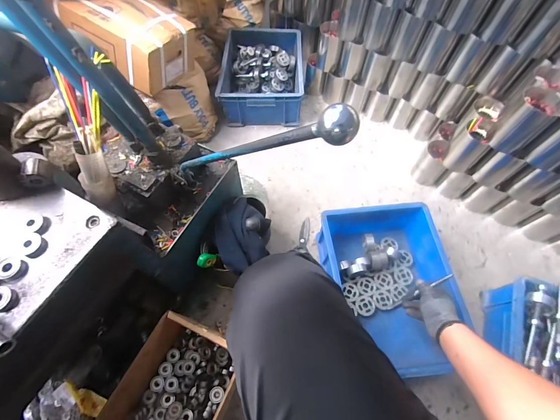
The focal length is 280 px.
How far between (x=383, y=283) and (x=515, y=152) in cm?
47.5

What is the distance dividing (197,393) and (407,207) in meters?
0.699

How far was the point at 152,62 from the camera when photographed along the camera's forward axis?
75.7 centimetres

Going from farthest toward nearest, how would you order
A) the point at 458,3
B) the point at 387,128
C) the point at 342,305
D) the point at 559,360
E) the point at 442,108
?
the point at 387,128 > the point at 442,108 > the point at 458,3 > the point at 559,360 > the point at 342,305

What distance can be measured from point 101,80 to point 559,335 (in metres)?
0.985

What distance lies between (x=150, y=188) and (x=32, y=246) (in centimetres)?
20.4

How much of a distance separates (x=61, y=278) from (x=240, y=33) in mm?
1067

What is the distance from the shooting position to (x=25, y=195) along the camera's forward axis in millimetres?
429

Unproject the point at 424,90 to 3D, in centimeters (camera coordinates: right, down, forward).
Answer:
(46.9, -38.8, 91.5)

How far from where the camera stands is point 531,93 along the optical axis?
25.63 inches

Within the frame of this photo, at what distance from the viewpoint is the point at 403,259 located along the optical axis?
823 millimetres

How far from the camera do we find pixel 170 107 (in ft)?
2.939

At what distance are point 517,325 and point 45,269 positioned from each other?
0.913m

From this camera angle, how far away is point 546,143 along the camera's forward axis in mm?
666

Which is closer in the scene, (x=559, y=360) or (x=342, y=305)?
(x=342, y=305)

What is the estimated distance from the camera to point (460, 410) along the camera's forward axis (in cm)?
67.9

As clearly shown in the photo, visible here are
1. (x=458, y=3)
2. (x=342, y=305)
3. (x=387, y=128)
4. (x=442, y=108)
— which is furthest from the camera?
(x=387, y=128)

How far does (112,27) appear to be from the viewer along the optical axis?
739 millimetres

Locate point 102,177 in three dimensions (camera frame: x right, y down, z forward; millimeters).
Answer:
(-315, -57, 500)

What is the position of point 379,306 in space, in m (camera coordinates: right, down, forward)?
(0.268, 0.259, 0.761)

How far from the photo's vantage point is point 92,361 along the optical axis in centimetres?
59.9

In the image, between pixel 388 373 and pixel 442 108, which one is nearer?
pixel 388 373

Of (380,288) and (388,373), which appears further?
(380,288)
